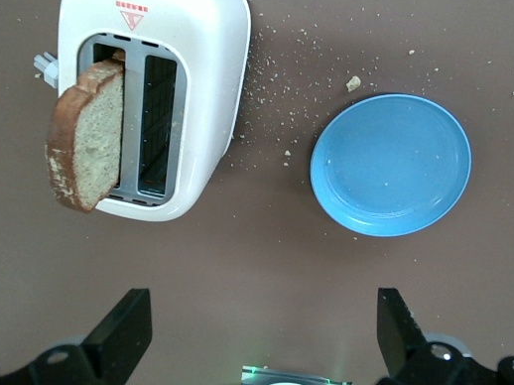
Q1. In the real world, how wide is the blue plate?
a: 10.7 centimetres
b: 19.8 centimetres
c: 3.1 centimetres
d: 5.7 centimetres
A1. b: 19.8 centimetres

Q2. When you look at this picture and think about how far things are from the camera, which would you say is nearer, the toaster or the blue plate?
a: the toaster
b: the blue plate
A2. a: the toaster

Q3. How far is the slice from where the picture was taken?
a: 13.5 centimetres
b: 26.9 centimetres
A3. b: 26.9 centimetres

